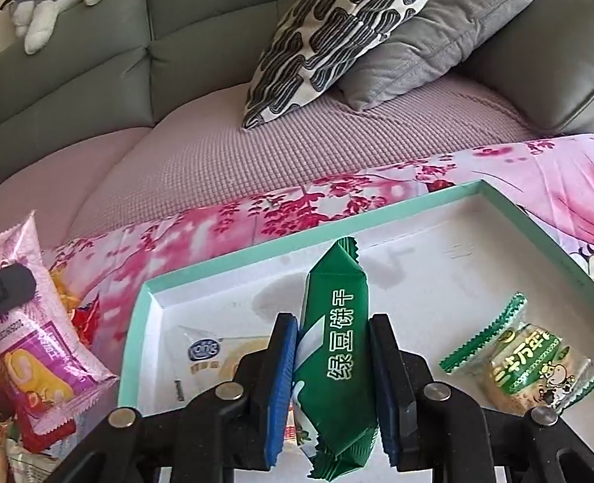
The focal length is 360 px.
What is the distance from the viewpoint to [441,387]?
0.250ft

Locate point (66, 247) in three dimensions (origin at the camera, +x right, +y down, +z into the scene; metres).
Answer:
(-0.319, 0.011, 0.420)

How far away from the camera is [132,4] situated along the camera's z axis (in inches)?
33.30

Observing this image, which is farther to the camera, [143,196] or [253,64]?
[253,64]

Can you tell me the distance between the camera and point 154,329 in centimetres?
25.8

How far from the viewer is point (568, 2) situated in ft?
1.080

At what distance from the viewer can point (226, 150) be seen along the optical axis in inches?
18.99

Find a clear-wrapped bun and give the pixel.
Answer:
[211,352]

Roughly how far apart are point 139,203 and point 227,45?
581mm

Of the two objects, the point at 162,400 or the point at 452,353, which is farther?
the point at 162,400

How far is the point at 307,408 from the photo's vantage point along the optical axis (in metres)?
0.098

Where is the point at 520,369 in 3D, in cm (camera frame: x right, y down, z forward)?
(11.0, 6.5, 14.5)

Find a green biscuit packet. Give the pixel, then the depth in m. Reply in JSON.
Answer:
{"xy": [335, 360], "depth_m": 0.103}

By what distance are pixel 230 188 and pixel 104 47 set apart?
861mm

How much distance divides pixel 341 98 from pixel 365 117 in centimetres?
7.1

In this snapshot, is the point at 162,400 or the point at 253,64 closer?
the point at 162,400

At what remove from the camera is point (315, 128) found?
1.515 feet

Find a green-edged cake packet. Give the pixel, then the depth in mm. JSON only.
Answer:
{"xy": [524, 363], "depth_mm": 147}

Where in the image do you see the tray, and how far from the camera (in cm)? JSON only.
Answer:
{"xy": [135, 342], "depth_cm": 22.8}

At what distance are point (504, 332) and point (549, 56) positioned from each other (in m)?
0.422

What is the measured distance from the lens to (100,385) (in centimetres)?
15.0
